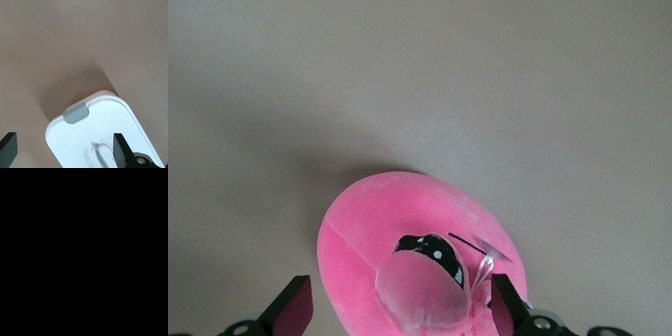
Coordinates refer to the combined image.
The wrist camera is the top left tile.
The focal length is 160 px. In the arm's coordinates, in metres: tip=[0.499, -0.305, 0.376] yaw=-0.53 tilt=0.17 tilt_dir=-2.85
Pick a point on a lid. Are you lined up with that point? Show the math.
Lid: pixel (117, 116)
Where the gripper would land: (85, 74)
Offset right in the image ~ 0.081 m
Offset up in the image ~ -0.072 m
Image right, in the arm's axes = (cos(yaw), sin(yaw)) = (cos(-0.53), sin(-0.53)) = (0.863, -0.506)
Image up, in the arm's axes = (-sin(yaw), cos(yaw)) = (0.506, 0.863)
Move = offset right * image right + offset up * image up = 0.081 * (0.863, -0.506) + (-0.072) * (0.506, 0.863) = (0.033, -0.103) m
Target = tip + move = (0.499, -0.305) + (0.033, -0.103) = (0.532, -0.408) m
Distance to move = sqrt(0.033**2 + (-0.103)**2) = 0.108 m
Lined up (within 0.02 m)? 0.108 >= 0.02, so no
